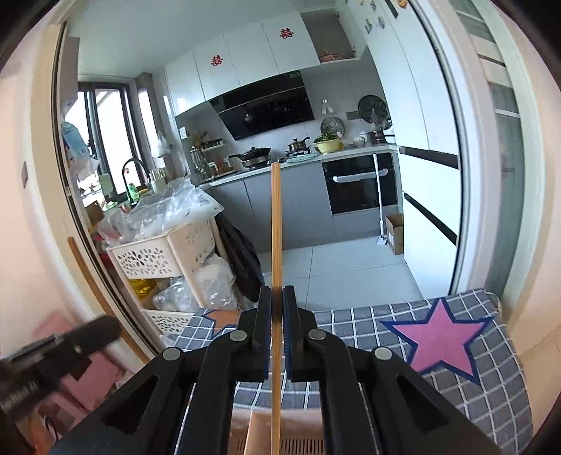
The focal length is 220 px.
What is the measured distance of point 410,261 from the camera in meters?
1.181

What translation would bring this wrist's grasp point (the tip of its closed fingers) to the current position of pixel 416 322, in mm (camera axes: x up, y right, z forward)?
(-128, 279, 208)

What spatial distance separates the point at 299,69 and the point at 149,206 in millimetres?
1728

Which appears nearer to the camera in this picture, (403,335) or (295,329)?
(295,329)

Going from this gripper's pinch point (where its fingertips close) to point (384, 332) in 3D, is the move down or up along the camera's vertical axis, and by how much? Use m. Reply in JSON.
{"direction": "down", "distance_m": 0.143}

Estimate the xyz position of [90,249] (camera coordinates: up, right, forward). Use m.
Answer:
(-0.040, -0.755, 0.646)

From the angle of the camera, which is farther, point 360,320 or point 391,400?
point 360,320

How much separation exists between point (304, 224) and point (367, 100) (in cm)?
146.6

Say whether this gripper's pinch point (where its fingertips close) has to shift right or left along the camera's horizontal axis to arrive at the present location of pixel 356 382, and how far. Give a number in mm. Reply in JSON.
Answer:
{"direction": "right", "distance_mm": 25}

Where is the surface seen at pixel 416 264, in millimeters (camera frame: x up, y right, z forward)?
(-149, 841, 1075)

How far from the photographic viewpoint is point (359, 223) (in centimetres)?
177.3

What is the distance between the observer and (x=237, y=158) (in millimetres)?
2064

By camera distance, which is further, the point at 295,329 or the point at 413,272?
the point at 413,272

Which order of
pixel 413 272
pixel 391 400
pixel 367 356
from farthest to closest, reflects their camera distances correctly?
pixel 413 272 > pixel 367 356 > pixel 391 400

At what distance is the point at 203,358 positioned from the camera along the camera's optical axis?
0.230 feet

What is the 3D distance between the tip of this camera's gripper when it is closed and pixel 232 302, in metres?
0.565

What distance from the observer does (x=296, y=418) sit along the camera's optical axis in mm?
159

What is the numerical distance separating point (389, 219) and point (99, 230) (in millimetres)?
1789

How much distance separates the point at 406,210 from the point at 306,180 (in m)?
0.851

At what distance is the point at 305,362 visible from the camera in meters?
0.069

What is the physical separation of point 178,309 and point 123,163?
1786mm

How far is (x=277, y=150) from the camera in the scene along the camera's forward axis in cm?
210.4

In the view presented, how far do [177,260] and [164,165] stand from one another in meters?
1.768

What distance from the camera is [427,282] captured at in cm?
89.2

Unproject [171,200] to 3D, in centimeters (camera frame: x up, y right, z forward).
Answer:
(11.3, -29.9, 57.1)

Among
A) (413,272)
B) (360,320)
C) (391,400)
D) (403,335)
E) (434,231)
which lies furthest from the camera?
(413,272)

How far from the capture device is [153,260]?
0.604m
